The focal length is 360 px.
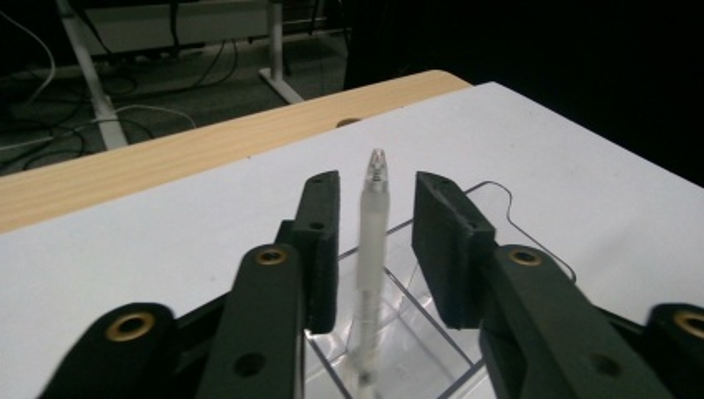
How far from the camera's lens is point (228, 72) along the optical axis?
1891mm

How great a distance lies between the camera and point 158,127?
4.889ft

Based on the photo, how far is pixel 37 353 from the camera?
198 mm

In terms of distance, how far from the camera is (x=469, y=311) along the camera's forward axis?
3.25 inches

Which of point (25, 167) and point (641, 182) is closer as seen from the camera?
point (641, 182)

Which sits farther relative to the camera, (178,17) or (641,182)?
(178,17)

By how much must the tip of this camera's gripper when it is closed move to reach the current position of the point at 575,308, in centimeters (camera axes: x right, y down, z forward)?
(2.7, 1.6, -5.3)

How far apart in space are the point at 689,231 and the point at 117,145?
158.6 cm

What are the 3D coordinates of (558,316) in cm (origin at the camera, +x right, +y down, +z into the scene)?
(3.3, 1.8, 5.7)

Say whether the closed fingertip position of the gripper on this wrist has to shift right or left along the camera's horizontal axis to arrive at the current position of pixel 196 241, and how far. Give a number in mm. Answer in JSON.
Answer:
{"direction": "left", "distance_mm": 124}

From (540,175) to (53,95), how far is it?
1953 mm

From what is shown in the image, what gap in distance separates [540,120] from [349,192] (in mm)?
304

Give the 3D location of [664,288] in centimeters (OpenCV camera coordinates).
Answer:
(25.2, 7.1, 28.8)

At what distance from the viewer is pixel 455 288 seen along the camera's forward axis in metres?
0.082

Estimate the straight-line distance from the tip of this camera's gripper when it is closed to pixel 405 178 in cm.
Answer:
24.0

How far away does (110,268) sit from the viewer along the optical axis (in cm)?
24.1

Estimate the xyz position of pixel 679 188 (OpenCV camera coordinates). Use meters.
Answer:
(0.364, -0.012, 0.397)

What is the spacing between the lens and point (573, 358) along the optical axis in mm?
49

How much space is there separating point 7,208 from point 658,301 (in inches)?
20.59

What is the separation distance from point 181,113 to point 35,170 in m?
1.358

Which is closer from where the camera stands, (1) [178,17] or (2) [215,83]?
(1) [178,17]

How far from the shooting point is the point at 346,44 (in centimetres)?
228.7

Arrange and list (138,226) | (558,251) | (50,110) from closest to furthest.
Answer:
(138,226)
(558,251)
(50,110)

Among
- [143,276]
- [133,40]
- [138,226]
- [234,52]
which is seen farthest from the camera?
[234,52]

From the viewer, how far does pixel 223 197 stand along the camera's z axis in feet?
0.990

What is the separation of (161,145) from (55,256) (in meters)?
0.162

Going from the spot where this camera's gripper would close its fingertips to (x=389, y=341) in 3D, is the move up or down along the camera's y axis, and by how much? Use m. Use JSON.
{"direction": "down", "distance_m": 0.087}
